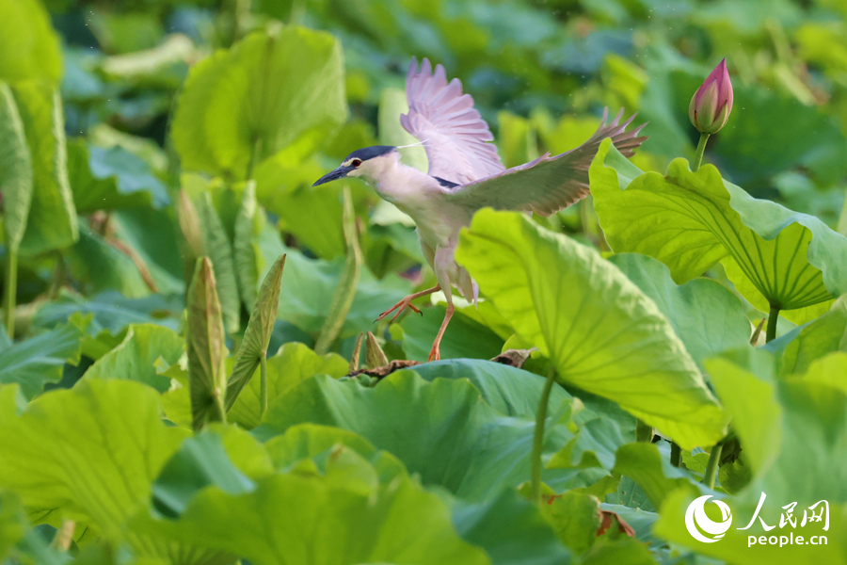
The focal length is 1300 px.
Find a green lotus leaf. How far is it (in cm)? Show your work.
Pixel: (437, 429)
Opposite edges: (279, 398), (606, 472)
Apparent size = sqrt((606 - 279)^2 + (472 - 398)^2) = 335 px
Real size: about 41.7 cm
Distance from the camera = focal length * real size / apparent size = 1300 * 41.7 / 335 = 161.8 cm
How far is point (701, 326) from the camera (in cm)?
176.6
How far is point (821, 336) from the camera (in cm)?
165.8
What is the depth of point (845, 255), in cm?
173.7
